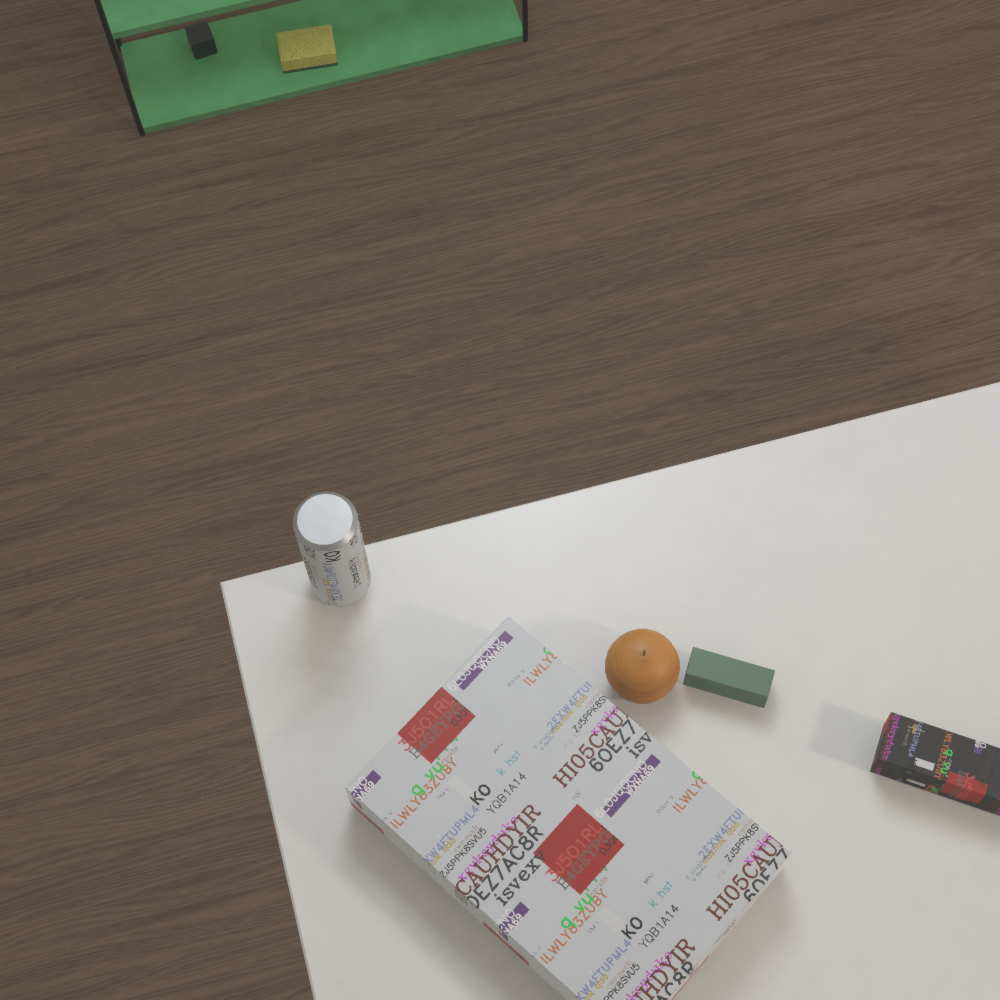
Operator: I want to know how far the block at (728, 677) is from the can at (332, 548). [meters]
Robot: 0.35
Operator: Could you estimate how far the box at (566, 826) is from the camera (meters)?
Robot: 1.49
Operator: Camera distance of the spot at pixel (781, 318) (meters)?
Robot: 2.72
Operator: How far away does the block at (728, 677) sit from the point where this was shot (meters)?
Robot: 1.56
